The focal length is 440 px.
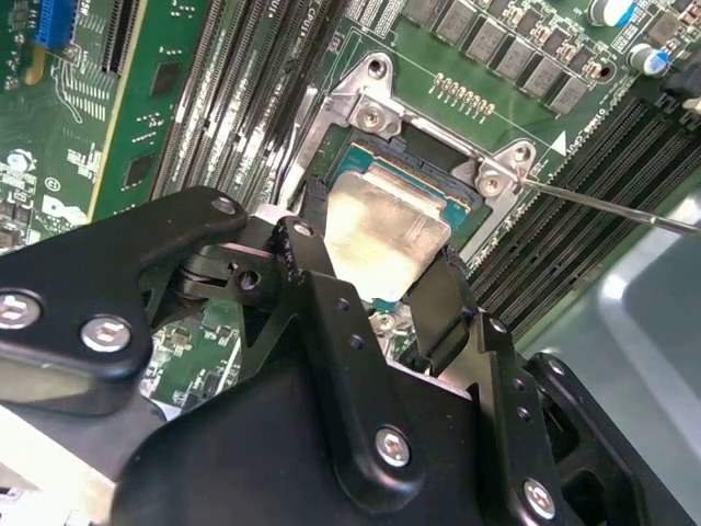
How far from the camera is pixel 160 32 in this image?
103 mm

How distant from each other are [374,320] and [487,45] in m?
0.106

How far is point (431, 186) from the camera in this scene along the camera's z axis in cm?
14.2

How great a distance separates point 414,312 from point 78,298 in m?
0.106

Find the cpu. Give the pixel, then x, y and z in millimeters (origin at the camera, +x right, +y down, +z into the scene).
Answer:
(383,225), at (12, -12, 142)

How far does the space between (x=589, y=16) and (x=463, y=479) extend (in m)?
0.125

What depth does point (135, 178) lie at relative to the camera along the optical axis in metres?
0.131

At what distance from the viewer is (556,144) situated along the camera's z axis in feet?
0.467

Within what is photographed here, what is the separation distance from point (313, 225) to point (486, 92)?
6.8cm

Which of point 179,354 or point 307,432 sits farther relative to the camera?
point 179,354

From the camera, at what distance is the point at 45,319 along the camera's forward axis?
0.189 ft

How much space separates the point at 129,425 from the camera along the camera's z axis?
0.060 meters

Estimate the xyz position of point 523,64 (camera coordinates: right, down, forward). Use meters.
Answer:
(0.051, -0.058, 0.126)

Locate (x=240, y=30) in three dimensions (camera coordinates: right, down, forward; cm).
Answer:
(-3.1, -6.6, 12.3)

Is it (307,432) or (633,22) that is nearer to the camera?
(307,432)

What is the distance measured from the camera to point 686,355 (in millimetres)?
137

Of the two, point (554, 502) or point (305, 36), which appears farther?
point (305, 36)

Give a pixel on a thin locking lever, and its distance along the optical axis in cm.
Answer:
(613, 209), 15.3 cm

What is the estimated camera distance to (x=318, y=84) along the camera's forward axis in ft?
0.434
